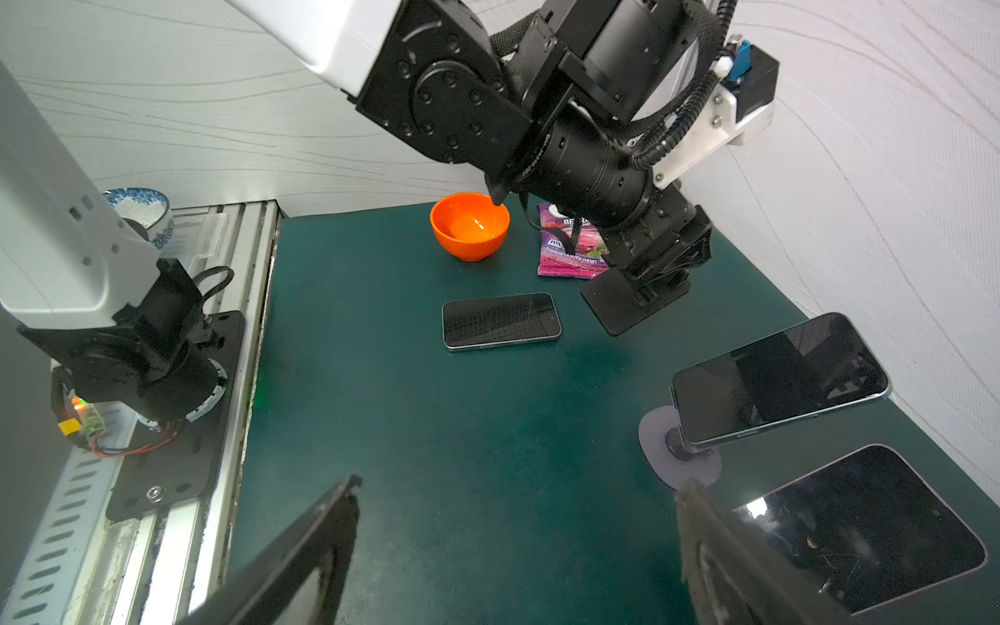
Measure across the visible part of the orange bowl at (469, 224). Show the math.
Physical span ≈ 11.6 cm
Opposite edges: (435, 204), (502, 244)
Span in the image = sqrt((502 - 435)^2 + (244 - 204)^2) = 78 px
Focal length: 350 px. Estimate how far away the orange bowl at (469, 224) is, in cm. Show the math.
Distance = focal length * physical span / span in the image = 350 * 11.6 / 78 = 52.1 cm
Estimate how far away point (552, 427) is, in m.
0.376
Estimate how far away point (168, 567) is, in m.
0.273
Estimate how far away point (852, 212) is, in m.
0.461
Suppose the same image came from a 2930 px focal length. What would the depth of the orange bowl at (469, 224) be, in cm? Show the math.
Distance = focal length * physical span / span in the image = 2930 * 11.6 / 78 = 435.7 cm
